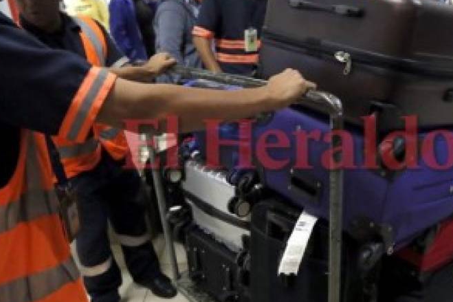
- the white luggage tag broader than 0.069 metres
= no
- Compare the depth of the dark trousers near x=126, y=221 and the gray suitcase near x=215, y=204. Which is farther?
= dark trousers
